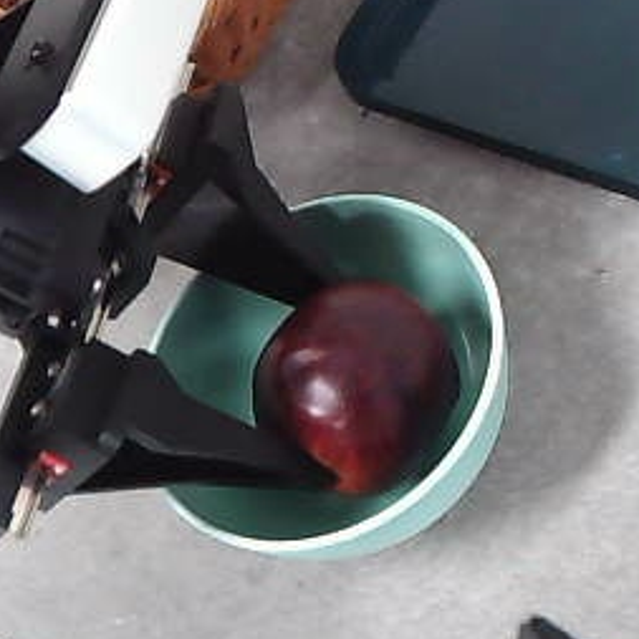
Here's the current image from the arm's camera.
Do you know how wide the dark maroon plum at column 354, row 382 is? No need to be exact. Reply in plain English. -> Side to side, the width of the dark maroon plum at column 354, row 382 is about 0.05 meters.
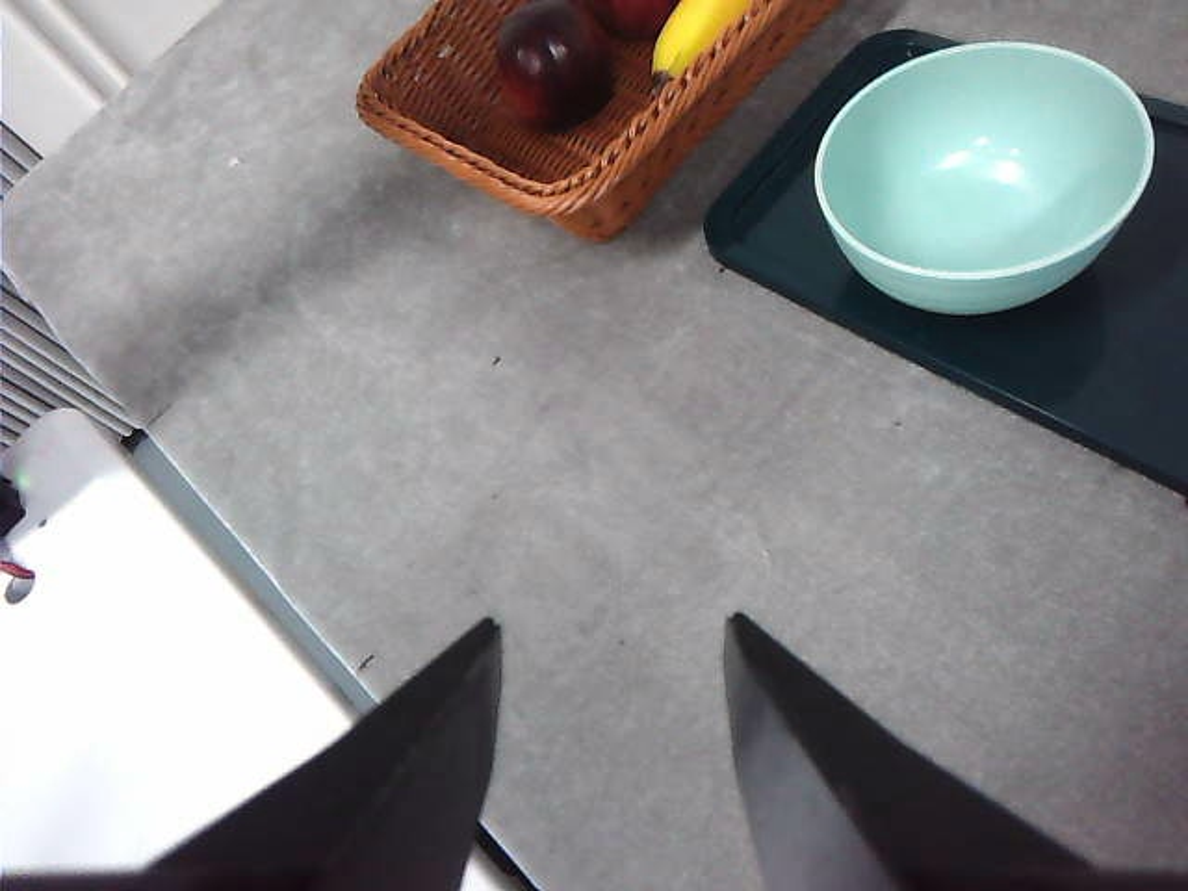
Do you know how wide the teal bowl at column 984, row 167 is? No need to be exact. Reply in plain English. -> Side to side, the width of the teal bowl at column 984, row 167 is about 0.12 meters.
